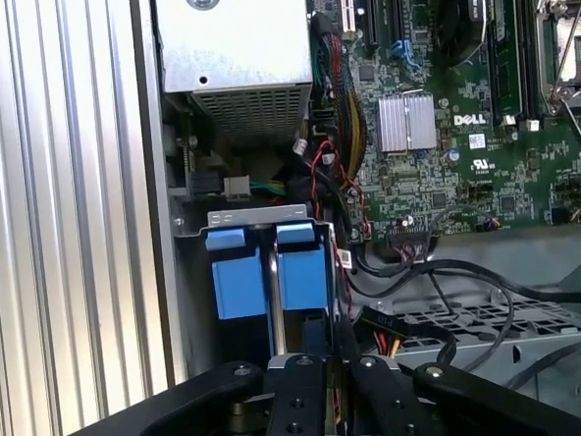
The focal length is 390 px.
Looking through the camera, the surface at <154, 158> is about 16 centimeters away.
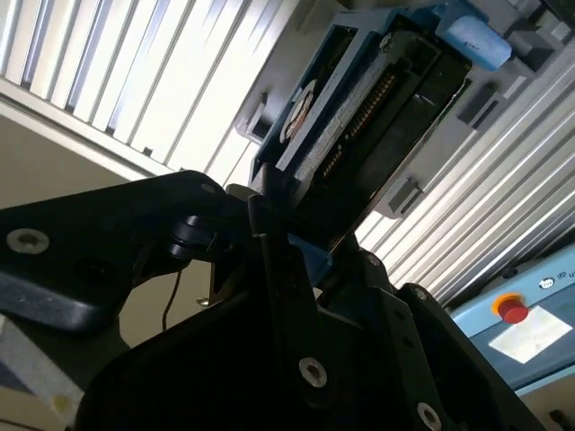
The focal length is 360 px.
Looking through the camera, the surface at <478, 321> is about 44 centimeters away.
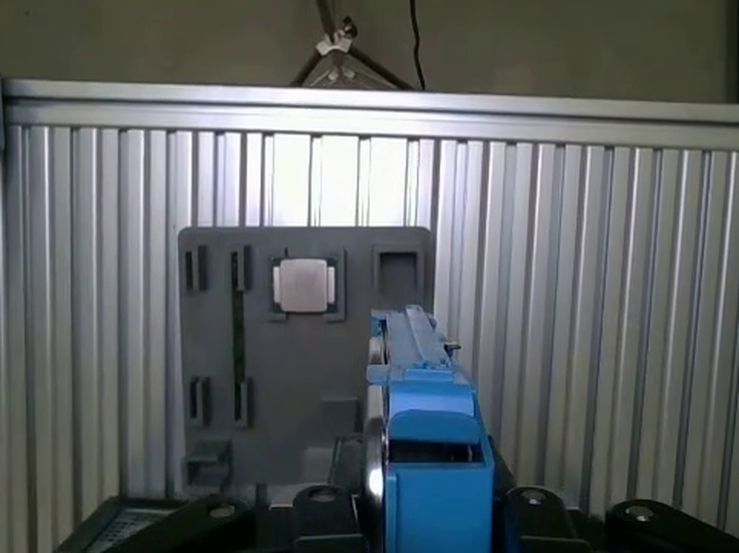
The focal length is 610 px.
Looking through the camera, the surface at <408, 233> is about 49 centimeters away.
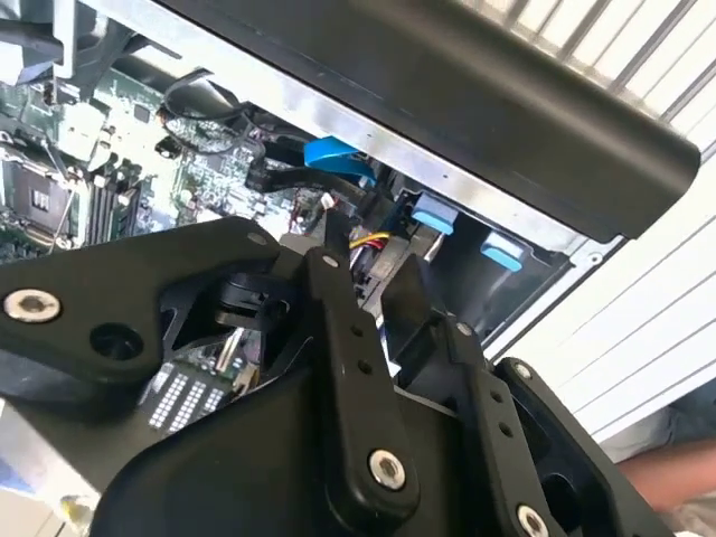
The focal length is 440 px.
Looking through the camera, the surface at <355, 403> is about 7 centimeters away.
